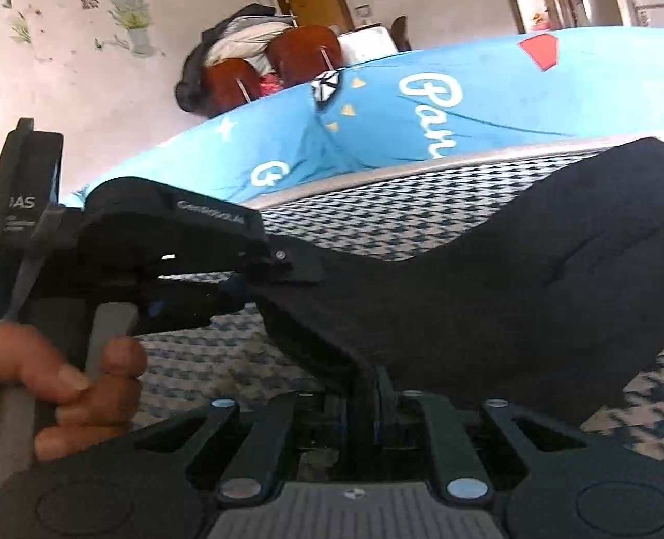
Measure how much further back point (425, 11) is relative to point (498, 183). (Unit: metres) Format: JSON Answer: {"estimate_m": 2.907}
Which is nearer to the camera, would you say: point (631, 339) or point (127, 405)? Format: JSON Answer: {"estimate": "point (127, 405)"}
i need the depth for point (577, 17)
(Unit: metres) Format: JSON Answer: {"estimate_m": 2.078}
